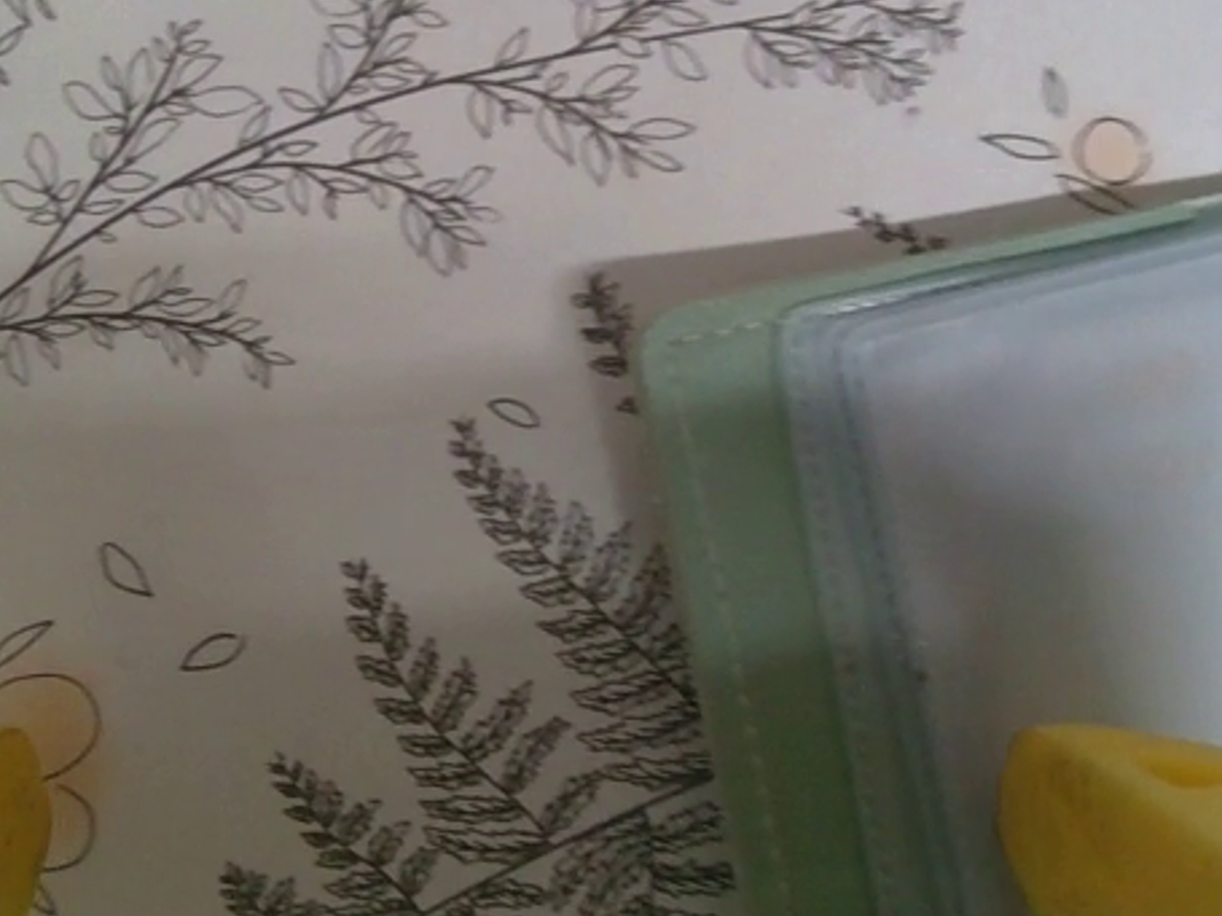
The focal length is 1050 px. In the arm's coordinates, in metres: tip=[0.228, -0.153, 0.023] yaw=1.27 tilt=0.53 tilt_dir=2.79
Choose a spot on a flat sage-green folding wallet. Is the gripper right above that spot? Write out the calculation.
Flat sage-green folding wallet: at (721, 629)
Where the gripper would land: (556, 735)
Gap right in the picture ≈ 0.015 m
Gap up in the picture ≈ 0.011 m
Picture right, in the arm's axes = (cos(yaw), sin(yaw)) = (cos(1.27), sin(1.27)) = (0.296, 0.955)
Picture up, in the arm's axes = (-sin(yaw), cos(yaw)) = (-0.955, 0.296)
Move = gap right * picture right + gap up * picture up = 0.015 * (0.296, 0.955) + 0.011 * (-0.955, 0.296) = (-0.006, 0.018) m
New position = tip + move = (0.228, -0.153) + (-0.006, 0.018) = (0.222, -0.135) m
Length of the move = sqrt((-0.006)^2 + 0.018^2) = 0.019 m
Lined up (within 0.02 m)? 0.019 < 0.02, so yes
